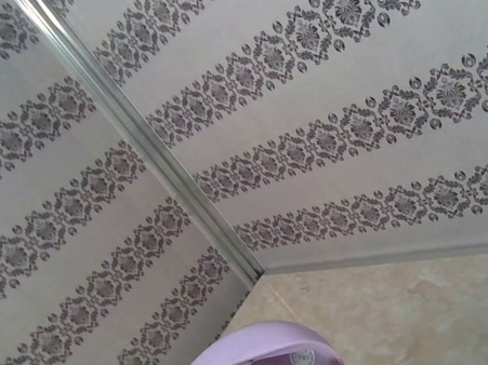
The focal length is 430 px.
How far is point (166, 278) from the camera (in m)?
0.807
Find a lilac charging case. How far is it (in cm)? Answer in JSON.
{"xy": [284, 345], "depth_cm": 10.0}
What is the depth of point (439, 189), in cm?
56.1
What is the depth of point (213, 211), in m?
0.862
